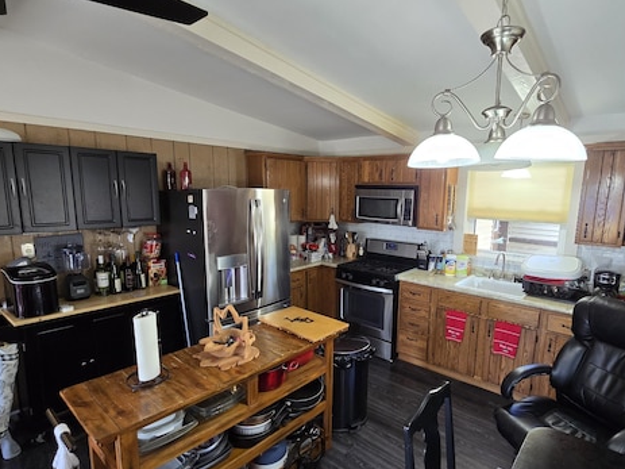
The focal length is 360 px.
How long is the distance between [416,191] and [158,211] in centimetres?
257

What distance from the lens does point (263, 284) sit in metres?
3.61

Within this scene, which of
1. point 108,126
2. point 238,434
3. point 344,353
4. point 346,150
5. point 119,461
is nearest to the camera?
point 119,461

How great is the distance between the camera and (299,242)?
4.78m

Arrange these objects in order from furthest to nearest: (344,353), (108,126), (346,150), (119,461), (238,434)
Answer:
(346,150) > (108,126) > (344,353) > (238,434) > (119,461)

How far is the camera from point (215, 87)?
3499 mm

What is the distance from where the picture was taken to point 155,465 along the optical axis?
1542mm

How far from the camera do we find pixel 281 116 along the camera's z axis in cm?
416

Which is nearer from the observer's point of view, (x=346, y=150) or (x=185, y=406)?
(x=185, y=406)

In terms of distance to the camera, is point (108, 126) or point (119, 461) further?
point (108, 126)

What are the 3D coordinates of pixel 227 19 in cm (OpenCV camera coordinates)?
(-50, -130, 235)

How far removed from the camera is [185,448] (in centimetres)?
163

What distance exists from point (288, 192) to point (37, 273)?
209 cm

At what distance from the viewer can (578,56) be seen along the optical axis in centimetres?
203

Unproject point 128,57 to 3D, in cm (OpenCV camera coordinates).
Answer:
(-142, -138, 310)

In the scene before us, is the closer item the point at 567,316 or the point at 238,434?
the point at 238,434

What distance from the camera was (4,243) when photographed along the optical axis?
9.76ft

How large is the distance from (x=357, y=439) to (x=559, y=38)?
9.36 feet

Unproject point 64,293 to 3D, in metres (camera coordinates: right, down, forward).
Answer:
(-2.03, 0.51, 3.20)

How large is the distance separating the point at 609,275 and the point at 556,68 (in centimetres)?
170

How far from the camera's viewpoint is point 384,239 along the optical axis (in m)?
4.44

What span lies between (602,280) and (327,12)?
286 cm

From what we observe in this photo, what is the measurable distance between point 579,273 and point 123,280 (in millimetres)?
3988
